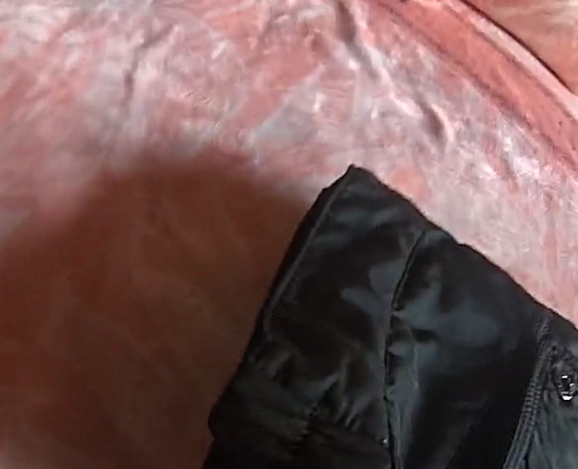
1. What's the distance to the pink patterned blanket located at (5, 151) from the camera position, in inches?
7.4in
2. Is the surface at (575, 250) or is the surface at (43, 72) the farther one from the camera?
The surface at (575, 250)
3. nearer the camera? the surface at (335, 198) or the surface at (344, 345)
The surface at (344, 345)
4. Can you tell how far the surface at (192, 420) is from the camera, in inches?
6.3in
5. Of the surface at (78, 196) and the surface at (243, 140), which lies nearer to the camera?
The surface at (78, 196)
6. Roughly how far is the surface at (192, 420) from the pink patterned blanket located at (5, 151) in the actual scene, in inches?
5.2in
